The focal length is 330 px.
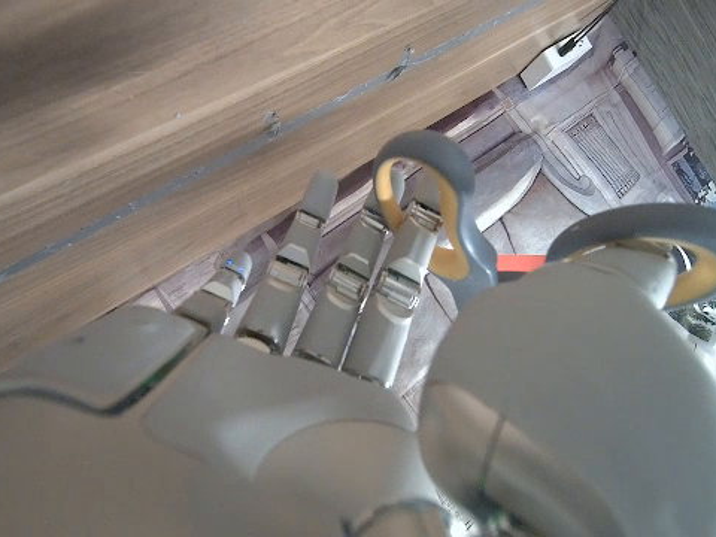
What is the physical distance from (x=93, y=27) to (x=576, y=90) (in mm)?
980

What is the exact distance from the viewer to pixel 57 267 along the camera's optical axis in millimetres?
308

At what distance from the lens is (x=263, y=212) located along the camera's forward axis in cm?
53.4

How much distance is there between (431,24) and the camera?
1.129ft

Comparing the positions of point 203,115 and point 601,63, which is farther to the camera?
point 601,63

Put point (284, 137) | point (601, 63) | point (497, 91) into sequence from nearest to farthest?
point (284, 137) → point (497, 91) → point (601, 63)

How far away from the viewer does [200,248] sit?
0.503 meters

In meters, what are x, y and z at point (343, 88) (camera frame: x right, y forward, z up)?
(-0.015, 0.347, 0.171)

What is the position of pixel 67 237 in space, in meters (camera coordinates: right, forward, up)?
(-0.248, 0.276, 0.024)

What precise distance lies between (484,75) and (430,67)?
0.251 meters

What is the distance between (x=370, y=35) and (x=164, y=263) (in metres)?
0.382

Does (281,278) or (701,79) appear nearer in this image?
(281,278)

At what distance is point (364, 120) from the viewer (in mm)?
461

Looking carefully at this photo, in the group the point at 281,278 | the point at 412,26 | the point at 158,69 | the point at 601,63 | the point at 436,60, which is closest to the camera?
the point at 281,278

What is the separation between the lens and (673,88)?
130.6 cm

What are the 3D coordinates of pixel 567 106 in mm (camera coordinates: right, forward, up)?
(492, 806, 351)

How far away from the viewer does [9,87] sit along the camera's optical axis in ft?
0.498

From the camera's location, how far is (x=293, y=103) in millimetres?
313

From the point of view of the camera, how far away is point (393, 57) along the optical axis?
0.356m

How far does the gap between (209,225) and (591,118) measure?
34.76 inches

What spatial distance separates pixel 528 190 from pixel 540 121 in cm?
18.0

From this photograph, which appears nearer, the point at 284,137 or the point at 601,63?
the point at 284,137

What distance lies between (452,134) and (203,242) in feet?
1.749
